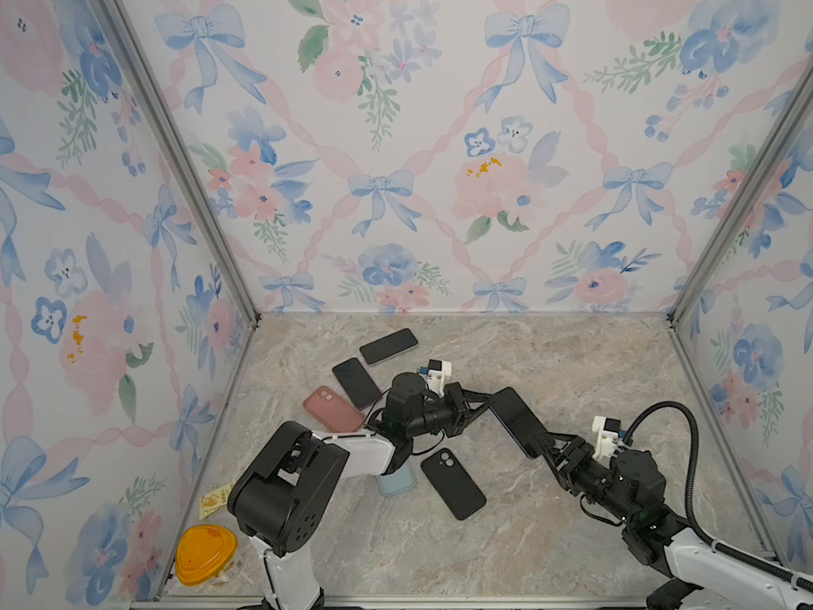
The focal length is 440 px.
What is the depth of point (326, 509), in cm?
50.6
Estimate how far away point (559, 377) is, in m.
1.107
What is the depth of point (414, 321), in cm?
122.3
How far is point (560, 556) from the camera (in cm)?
84.3
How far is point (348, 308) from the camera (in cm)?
124.9
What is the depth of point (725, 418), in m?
1.076
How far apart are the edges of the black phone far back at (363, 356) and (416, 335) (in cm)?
14.8
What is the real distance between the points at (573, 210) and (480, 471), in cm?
63.0
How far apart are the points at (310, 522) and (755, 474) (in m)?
0.967
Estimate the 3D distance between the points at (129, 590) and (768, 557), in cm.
118.6
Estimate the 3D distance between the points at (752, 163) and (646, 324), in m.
0.434
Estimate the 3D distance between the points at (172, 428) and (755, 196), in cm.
132.2
